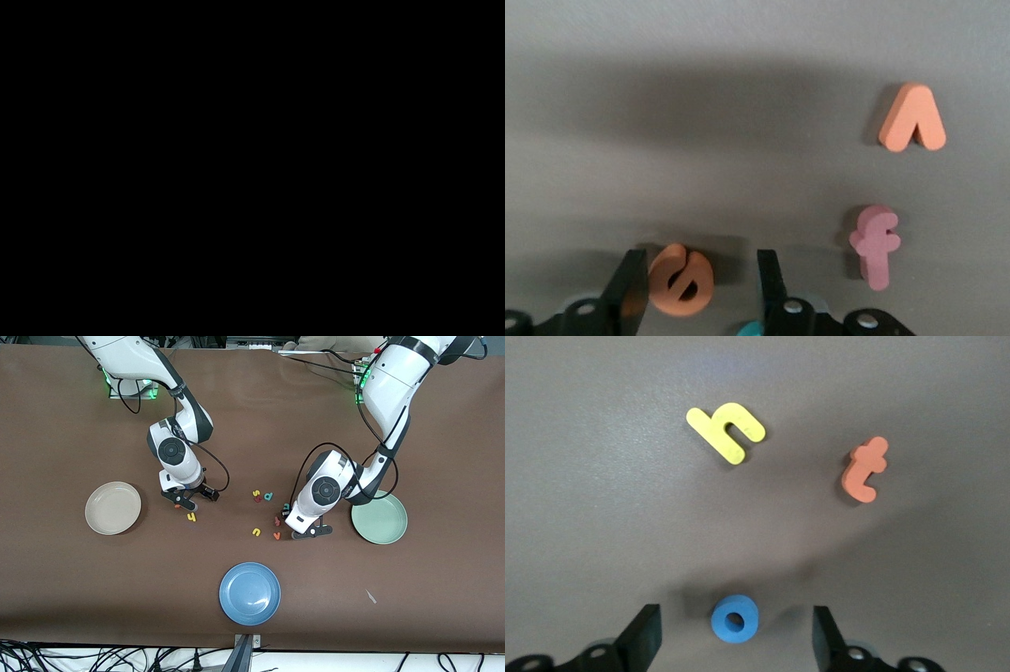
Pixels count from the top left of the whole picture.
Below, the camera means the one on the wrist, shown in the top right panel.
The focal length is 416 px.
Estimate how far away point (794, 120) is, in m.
0.152
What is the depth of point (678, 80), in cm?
14.6
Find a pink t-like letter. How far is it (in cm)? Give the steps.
Location: (874, 244)
Edges: (849, 239), (892, 252)
Apparent size = sqrt((892 - 849)^2 + (252 - 239)^2) = 45 px
Real size ≈ 1.7 cm
Depth = focal length * real size / apparent size = 416 * 1.7 / 45 = 15.7 cm
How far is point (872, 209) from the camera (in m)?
0.160
